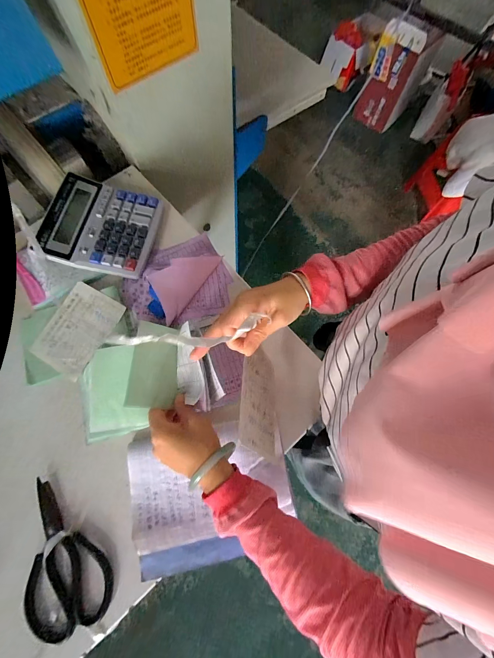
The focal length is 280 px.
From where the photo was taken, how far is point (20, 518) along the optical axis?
0.357 m

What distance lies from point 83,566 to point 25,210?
0.536 m

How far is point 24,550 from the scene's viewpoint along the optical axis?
1.134 ft

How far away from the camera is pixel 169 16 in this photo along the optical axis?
1.292ft

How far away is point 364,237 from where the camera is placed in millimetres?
1590

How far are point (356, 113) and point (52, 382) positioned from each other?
210.7 cm

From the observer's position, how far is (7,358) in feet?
1.388

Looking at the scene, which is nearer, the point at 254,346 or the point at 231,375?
the point at 254,346

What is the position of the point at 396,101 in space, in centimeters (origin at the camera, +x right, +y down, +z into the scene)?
(91.2, -138.4, 171.2)

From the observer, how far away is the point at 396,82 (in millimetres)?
1582

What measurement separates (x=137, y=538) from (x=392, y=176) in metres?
2.002

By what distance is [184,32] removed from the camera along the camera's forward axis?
0.420 metres

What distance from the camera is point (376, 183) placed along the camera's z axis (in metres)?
1.652

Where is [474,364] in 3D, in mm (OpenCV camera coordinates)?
(115, 18, 142)

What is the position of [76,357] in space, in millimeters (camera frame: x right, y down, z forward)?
(-252, 42, 416)

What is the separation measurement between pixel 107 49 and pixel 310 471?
73.5 cm

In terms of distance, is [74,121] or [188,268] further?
[74,121]

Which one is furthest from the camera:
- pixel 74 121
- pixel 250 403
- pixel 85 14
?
pixel 74 121

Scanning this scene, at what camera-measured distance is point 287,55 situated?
3.096 feet

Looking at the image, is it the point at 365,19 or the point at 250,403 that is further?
the point at 365,19

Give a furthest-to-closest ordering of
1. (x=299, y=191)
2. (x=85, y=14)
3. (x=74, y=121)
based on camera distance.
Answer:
1. (x=299, y=191)
2. (x=74, y=121)
3. (x=85, y=14)

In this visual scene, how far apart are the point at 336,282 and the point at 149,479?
351 millimetres

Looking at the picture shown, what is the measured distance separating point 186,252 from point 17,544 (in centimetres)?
45.6
